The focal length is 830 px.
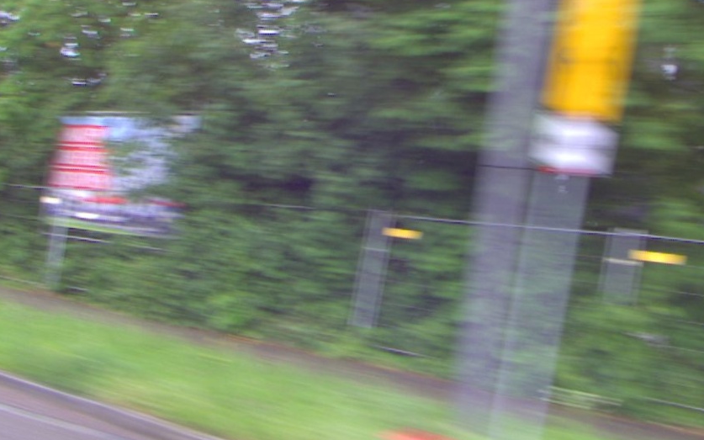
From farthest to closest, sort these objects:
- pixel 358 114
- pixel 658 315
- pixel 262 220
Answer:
1. pixel 262 220
2. pixel 358 114
3. pixel 658 315

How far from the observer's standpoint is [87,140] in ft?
55.5

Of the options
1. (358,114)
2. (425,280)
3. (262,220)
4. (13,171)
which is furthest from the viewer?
(13,171)

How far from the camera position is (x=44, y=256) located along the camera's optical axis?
654 inches

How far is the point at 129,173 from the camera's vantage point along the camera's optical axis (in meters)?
16.0

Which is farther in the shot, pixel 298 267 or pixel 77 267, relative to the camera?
pixel 77 267

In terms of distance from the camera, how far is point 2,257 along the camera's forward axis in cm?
1711

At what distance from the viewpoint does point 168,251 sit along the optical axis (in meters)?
13.4

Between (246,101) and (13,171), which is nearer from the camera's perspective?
(246,101)

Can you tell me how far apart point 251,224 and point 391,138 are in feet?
8.30

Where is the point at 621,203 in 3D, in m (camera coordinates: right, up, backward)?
(4.11, 0.23, -12.59)

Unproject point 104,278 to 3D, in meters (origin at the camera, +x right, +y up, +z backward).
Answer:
(-4.41, -1.02, -14.84)

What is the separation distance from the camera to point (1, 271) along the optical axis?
16.5m

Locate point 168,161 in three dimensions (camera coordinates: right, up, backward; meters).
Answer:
(-3.05, 0.93, -13.94)

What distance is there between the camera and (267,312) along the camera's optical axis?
41.8 ft

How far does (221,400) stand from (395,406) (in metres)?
1.49

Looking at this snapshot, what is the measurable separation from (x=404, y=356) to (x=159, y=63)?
7.61 m

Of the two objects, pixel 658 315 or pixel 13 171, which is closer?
pixel 658 315

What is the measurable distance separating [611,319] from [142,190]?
8.03 metres

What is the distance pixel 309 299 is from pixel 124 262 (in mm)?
4817

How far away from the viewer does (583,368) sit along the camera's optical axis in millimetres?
10143

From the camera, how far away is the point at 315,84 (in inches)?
500

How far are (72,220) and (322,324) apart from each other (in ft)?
23.5
